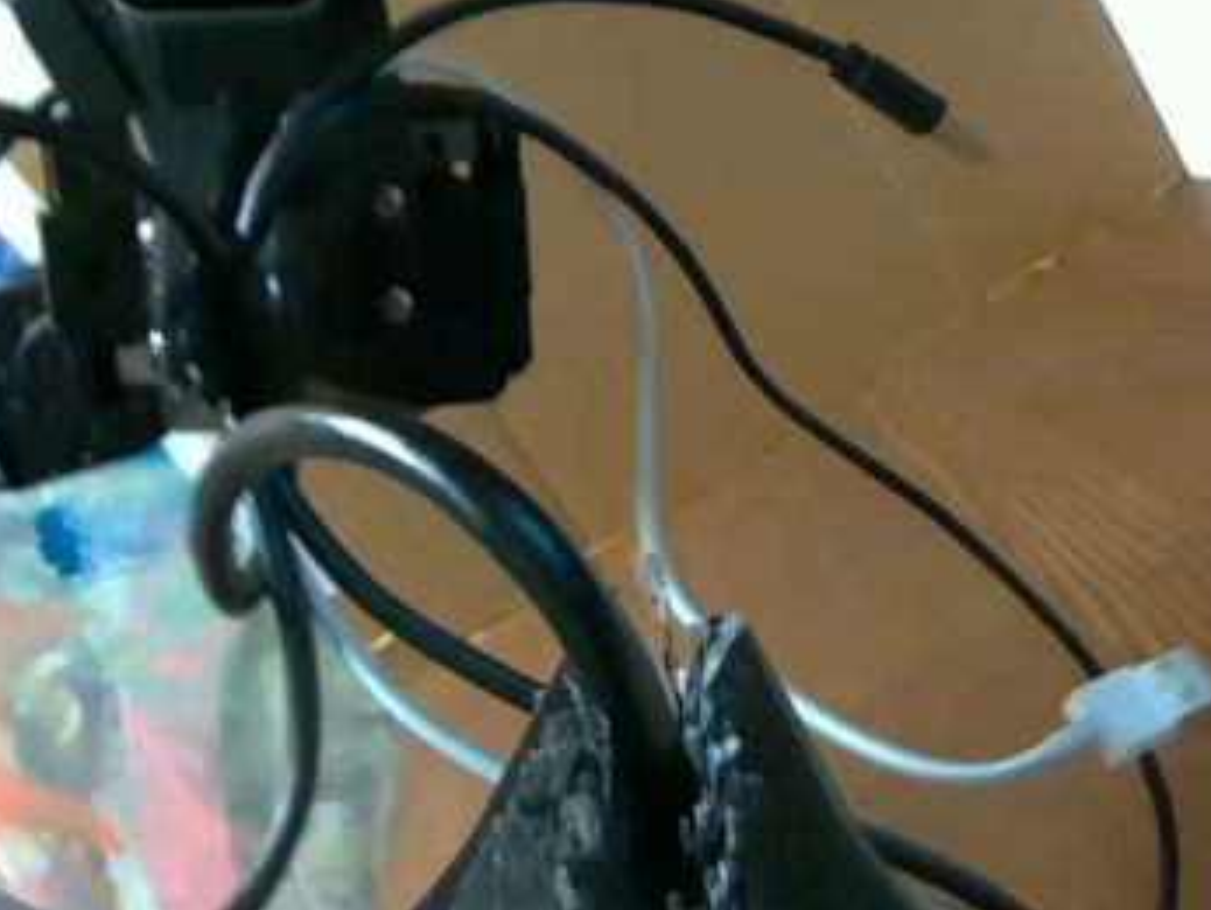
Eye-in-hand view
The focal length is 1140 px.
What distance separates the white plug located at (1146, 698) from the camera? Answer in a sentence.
The estimated depth of the white plug located at (1146, 698) from the camera is 49.5 cm.
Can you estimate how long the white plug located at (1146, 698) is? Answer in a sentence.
Along its longest axis, the white plug located at (1146, 698) measures 5.8 cm.
